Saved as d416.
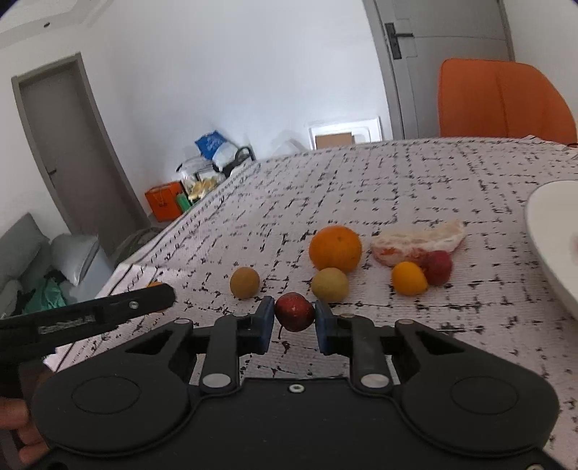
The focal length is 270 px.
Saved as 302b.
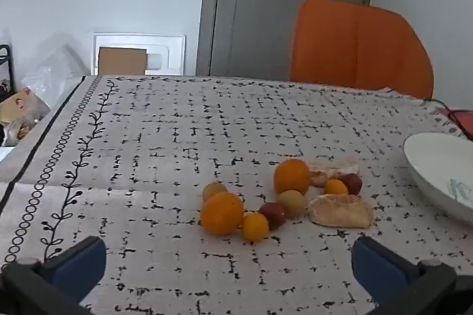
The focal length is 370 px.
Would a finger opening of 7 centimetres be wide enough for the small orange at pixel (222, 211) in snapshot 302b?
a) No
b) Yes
b)

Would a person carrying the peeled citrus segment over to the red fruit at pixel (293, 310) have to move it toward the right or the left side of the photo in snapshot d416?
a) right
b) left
b)

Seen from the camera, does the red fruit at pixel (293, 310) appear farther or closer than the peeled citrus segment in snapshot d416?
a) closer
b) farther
a)

